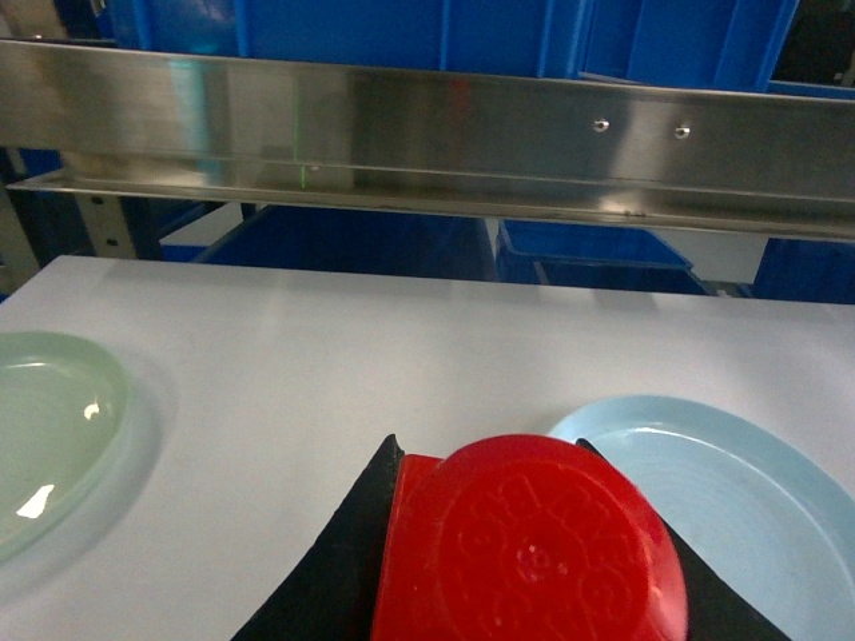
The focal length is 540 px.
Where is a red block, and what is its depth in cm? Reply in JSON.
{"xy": [528, 548], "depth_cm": 6.2}
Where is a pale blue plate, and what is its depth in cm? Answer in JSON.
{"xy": [755, 496], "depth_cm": 31.0}
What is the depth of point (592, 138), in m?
0.37
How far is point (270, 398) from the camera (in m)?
0.35
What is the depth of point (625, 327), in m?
0.45
